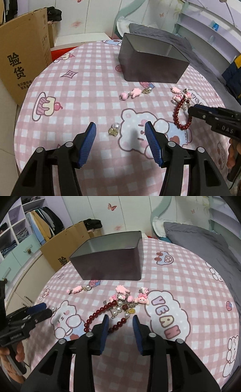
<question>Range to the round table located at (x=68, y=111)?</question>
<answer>From the viewpoint of this photo, the round table located at (x=68, y=111) is 14.0cm away.</answer>
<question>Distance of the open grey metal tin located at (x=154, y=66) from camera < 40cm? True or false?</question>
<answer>true</answer>
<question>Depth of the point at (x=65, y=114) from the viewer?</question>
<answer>Looking through the camera, the point at (x=65, y=114) is about 13.6cm away.</answer>
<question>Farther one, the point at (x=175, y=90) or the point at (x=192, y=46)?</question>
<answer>For the point at (x=175, y=90) versus the point at (x=192, y=46), the deeper object is the point at (x=192, y=46).</answer>
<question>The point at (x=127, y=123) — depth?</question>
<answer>In camera coordinates, the point at (x=127, y=123) has a depth of 14.9cm.</answer>
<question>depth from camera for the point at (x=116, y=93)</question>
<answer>The point at (x=116, y=93) is at a depth of 17.9cm.</answer>
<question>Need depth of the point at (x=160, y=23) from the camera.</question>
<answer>The distance from the camera to the point at (x=160, y=23) is 132.8cm.</answer>
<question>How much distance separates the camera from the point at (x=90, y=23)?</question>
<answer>Relative to the camera, the point at (x=90, y=23) sits at a depth of 103.9cm.</answer>
